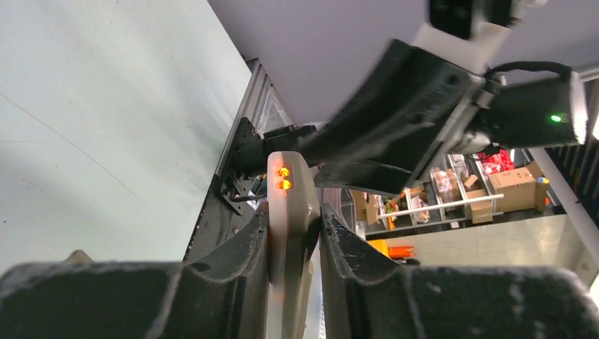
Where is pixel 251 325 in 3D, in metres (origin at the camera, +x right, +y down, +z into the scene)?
(-0.012, 0.038, 0.073)

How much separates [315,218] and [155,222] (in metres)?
0.311

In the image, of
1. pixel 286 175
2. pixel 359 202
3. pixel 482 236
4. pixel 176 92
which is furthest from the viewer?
pixel 482 236

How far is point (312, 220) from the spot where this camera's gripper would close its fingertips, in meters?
0.034

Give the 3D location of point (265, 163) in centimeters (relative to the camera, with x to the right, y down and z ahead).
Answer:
(-6.3, -1.1, 52.4)

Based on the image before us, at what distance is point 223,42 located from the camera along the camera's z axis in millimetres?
617

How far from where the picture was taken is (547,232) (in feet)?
11.926

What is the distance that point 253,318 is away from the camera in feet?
0.244

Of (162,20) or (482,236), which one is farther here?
(482,236)

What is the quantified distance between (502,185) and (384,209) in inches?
57.88

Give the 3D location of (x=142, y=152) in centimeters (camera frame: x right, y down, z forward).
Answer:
(-19.7, -2.2, 37.3)

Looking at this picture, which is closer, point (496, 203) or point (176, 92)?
point (176, 92)

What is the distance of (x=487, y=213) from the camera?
3826 mm

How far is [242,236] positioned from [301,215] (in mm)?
24

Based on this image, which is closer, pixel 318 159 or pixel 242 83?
pixel 318 159

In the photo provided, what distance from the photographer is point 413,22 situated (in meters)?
0.644

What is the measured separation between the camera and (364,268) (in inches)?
2.83

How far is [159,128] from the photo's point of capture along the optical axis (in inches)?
15.98

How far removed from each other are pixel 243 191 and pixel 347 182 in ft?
1.138

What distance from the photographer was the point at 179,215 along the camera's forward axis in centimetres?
40.5

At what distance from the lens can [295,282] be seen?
4.70 inches

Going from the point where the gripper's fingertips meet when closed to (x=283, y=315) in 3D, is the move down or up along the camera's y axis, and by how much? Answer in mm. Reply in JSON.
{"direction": "down", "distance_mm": 40}

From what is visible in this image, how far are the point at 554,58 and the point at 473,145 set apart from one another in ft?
2.051

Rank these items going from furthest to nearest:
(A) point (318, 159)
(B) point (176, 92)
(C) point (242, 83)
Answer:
(C) point (242, 83)
(B) point (176, 92)
(A) point (318, 159)

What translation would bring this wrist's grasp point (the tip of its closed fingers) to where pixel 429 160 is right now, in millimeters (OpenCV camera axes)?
(98, -26, 81)

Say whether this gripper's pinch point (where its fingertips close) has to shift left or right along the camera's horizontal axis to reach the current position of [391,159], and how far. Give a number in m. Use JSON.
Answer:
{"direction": "right", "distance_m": 0.069}

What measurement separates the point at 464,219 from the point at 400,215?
802 mm
